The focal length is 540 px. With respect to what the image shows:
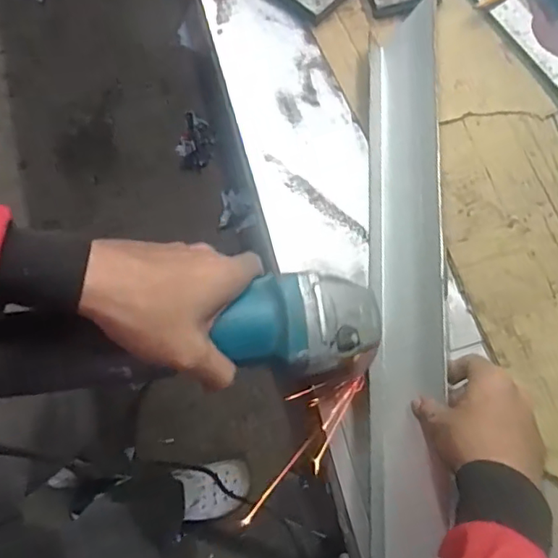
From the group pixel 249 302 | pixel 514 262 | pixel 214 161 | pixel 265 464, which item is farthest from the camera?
pixel 214 161

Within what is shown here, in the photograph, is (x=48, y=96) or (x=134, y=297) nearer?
(x=134, y=297)

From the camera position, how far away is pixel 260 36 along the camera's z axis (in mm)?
581

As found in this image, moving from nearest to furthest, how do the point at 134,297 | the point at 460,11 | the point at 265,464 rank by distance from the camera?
1. the point at 134,297
2. the point at 460,11
3. the point at 265,464

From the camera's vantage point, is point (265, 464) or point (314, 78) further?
point (265, 464)

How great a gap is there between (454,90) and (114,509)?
864mm

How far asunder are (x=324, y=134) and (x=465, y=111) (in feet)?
0.471

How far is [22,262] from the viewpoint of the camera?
300 mm

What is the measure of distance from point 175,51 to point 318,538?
4.181 feet

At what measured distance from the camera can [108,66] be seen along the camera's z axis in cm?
152.8

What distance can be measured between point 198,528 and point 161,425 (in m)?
0.232

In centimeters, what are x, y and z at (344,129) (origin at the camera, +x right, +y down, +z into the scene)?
(6.7, -15.1, 54.1)

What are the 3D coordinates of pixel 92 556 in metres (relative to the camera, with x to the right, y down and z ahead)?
(-0.243, 0.364, 0.733)

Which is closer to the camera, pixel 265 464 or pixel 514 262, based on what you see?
pixel 514 262

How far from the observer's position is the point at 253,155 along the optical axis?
1.762ft

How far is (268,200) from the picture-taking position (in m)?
0.531

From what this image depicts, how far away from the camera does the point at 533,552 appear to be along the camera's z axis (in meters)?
0.268

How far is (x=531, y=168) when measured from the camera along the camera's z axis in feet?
1.678

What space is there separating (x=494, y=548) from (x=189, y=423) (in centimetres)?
102.9

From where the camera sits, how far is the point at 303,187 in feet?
1.728

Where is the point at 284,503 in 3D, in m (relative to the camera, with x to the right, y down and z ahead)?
(0.015, 0.493, 1.194)

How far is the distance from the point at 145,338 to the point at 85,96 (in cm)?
136.8

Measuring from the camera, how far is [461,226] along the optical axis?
50.0cm
